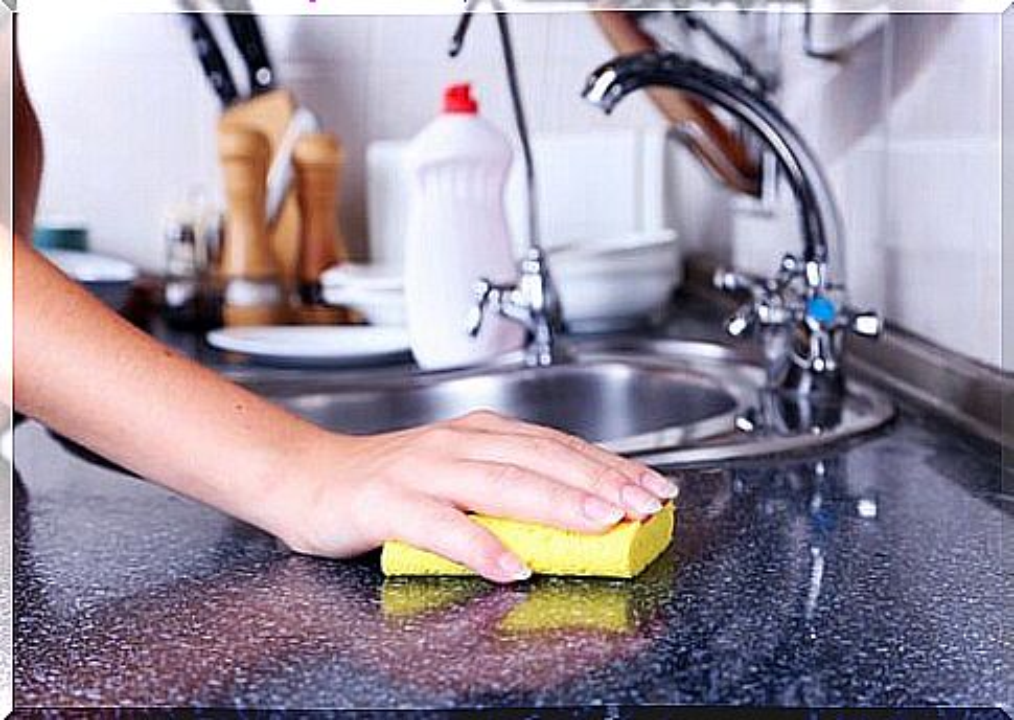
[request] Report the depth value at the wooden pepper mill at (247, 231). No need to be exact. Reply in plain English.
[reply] That's 7ft.
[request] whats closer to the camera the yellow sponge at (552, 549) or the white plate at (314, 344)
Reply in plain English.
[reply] The yellow sponge sits closer.
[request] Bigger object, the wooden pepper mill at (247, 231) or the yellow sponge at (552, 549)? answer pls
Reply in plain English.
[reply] The wooden pepper mill is larger.
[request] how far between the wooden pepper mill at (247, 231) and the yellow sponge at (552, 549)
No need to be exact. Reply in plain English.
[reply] They're about 3ft apart.
